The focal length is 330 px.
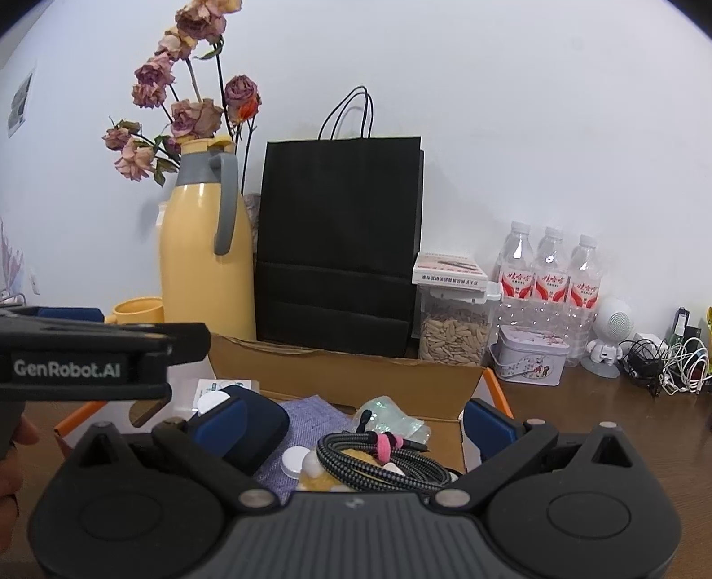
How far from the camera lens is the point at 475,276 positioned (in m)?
0.405

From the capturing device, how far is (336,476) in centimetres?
15.5

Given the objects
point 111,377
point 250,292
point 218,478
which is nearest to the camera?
point 218,478

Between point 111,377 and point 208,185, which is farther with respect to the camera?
point 208,185

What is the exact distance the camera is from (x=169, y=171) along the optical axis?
1.616 feet

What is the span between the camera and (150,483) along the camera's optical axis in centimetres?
4.9

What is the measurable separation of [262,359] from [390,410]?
16.7 centimetres

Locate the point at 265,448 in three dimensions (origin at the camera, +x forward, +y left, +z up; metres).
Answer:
(0.222, 0.069, -0.118)

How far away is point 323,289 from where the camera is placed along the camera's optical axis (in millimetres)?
507

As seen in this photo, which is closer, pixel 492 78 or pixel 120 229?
pixel 492 78

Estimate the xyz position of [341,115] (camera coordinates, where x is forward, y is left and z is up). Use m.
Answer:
(0.550, 0.025, 0.319)

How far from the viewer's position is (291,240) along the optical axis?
0.513m

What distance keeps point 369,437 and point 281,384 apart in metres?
0.184

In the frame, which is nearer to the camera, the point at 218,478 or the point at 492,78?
the point at 218,478

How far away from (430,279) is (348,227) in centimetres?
14.6

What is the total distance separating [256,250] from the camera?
535 mm

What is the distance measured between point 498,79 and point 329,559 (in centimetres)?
64.8

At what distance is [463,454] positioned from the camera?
277mm

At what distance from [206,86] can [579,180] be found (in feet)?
2.563

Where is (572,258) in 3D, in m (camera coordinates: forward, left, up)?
(0.478, -0.365, 0.060)

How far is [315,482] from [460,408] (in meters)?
0.206

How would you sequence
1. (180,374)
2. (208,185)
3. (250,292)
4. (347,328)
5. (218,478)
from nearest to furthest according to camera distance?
(218,478) → (180,374) → (208,185) → (250,292) → (347,328)

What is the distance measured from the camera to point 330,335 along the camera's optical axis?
51.4 centimetres
